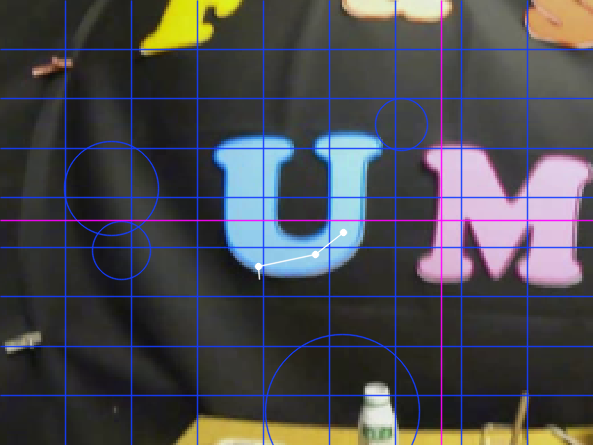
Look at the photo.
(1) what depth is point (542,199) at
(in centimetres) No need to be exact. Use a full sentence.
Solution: Along the camera's viewing axis, point (542,199) is 68 centimeters out.
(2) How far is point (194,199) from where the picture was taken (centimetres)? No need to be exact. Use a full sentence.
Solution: Relative to the camera, point (194,199) sits at a depth of 82 centimeters.
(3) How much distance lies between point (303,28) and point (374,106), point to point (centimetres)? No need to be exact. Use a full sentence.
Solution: The actual distance between point (303,28) and point (374,106) is close to 25 centimeters.
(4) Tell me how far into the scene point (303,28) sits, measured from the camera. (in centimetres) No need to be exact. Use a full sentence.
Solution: The distance from the camera to point (303,28) is 78 centimeters.
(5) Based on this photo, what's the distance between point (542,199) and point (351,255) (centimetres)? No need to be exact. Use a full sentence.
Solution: Measured point to point, point (542,199) and point (351,255) are 37 centimeters apart.
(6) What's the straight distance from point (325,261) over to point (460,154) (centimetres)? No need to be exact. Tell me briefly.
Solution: Straight-line distance, point (325,261) to point (460,154): 32 centimeters.
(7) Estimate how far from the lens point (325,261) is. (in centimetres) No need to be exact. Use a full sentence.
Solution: Along the camera's viewing axis, point (325,261) is 77 centimeters out.
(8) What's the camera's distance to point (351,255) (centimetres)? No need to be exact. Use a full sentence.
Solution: Looking through the camera, point (351,255) is about 76 centimeters away.
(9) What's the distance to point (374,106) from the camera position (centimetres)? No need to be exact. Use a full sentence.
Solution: Seen from the camera, point (374,106) lies at a depth of 75 centimeters.
